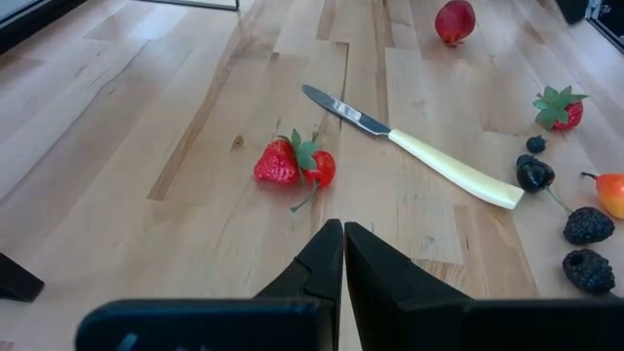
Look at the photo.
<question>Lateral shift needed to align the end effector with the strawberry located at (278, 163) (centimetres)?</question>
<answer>left: 3.6 cm</answer>
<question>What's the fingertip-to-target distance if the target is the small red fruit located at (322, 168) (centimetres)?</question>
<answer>11.9 cm</answer>
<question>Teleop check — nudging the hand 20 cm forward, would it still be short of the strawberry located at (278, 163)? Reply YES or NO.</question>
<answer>NO</answer>
